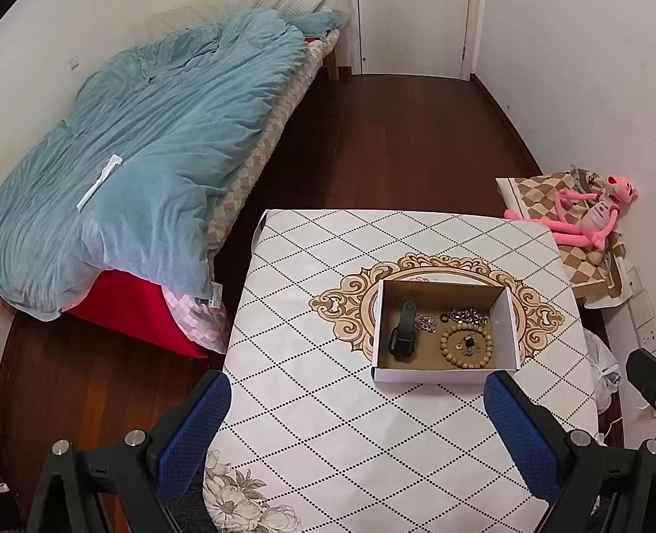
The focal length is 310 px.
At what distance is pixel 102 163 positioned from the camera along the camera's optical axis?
0.666m

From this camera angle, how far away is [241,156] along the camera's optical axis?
673 millimetres

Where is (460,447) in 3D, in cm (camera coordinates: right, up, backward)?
(16.6, -23.1, -31.9)

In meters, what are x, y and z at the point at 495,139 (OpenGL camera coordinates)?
(0.920, 0.732, -1.450)

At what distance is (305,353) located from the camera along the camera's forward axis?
16.72 inches

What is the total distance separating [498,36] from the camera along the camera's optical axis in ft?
4.301

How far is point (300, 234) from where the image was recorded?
0.554 metres

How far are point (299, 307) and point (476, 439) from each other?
31.9 cm

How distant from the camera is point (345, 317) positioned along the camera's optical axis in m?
0.451

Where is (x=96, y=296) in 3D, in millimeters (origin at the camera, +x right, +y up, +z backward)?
(-568, -63, -597)

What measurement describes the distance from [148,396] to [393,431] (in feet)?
2.857

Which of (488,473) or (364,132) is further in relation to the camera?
(364,132)

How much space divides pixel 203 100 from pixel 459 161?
3.815ft

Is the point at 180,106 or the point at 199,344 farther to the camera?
the point at 180,106

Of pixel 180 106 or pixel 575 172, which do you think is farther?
pixel 575 172

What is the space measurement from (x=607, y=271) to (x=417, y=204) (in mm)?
767

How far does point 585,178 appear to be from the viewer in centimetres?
75.1

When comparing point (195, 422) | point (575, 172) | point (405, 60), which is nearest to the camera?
point (195, 422)

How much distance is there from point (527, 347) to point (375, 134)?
4.636 ft

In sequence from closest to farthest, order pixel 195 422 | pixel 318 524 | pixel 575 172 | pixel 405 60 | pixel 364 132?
pixel 195 422
pixel 318 524
pixel 575 172
pixel 364 132
pixel 405 60

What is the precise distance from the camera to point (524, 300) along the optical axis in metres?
0.426

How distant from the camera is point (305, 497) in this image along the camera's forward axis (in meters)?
0.308

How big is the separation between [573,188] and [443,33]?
1692 millimetres
